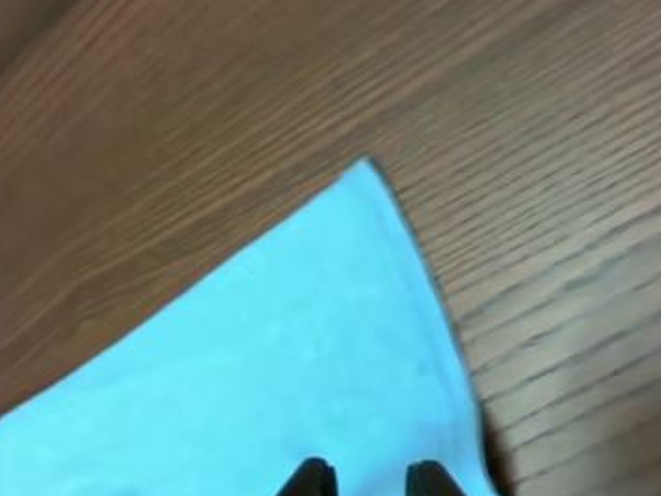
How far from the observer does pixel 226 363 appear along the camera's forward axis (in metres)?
0.280

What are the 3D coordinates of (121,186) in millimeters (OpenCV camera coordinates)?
(-108, -31, 324)

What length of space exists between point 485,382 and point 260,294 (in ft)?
0.353

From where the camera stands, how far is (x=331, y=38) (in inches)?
10.60

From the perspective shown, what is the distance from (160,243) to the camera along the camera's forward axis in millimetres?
307

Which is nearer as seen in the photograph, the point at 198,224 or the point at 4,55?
the point at 198,224

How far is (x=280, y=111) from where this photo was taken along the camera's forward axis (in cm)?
27.9

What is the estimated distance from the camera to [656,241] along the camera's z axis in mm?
198

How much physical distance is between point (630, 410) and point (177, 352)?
199 millimetres

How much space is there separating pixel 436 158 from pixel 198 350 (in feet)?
0.465

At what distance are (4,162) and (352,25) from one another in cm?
23.3

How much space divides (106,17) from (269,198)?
0.502 ft

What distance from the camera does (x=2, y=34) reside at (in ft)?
1.205

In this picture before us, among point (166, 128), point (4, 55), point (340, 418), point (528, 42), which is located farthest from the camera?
point (4, 55)

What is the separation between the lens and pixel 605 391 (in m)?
0.201

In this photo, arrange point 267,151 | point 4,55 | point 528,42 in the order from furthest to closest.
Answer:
point 4,55, point 267,151, point 528,42

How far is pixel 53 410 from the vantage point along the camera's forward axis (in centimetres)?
33.3

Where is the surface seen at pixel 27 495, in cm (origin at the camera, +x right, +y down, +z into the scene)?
(-16.5, 13.5, 33.6)

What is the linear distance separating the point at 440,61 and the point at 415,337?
0.362 feet

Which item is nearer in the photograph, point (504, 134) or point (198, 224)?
point (504, 134)

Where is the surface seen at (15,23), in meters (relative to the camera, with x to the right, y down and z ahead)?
(-0.180, -0.129, 0.365)

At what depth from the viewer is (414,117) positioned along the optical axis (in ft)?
0.808

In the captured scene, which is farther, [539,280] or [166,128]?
[166,128]
